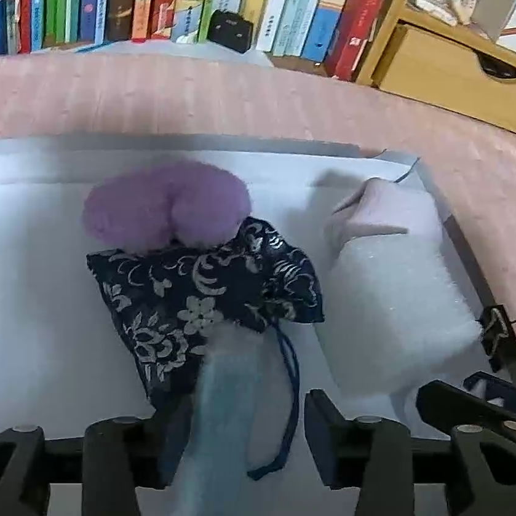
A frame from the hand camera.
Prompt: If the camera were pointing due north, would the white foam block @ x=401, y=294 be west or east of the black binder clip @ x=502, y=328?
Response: west

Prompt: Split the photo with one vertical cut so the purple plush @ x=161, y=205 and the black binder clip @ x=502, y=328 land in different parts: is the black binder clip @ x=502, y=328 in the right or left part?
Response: right

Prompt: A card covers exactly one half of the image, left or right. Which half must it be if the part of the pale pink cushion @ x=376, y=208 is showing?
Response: left

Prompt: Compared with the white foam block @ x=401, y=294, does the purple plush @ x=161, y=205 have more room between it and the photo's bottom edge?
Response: yes

